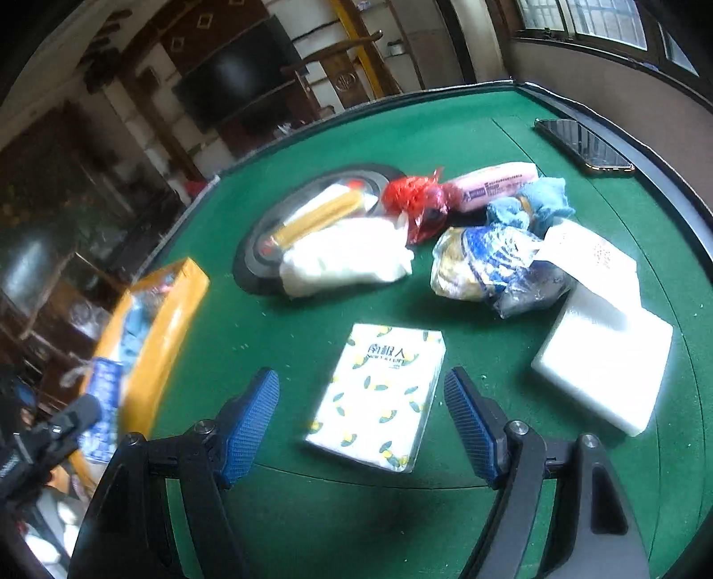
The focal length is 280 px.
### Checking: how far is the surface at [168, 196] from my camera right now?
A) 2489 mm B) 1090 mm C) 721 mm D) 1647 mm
D

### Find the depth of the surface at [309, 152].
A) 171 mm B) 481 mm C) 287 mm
B

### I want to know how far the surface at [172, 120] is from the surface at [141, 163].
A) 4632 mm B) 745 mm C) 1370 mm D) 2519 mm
B

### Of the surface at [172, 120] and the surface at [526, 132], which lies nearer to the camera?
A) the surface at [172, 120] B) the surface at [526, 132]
B

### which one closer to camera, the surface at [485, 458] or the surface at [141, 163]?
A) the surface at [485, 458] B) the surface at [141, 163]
A

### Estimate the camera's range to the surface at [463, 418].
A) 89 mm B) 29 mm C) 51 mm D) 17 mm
A

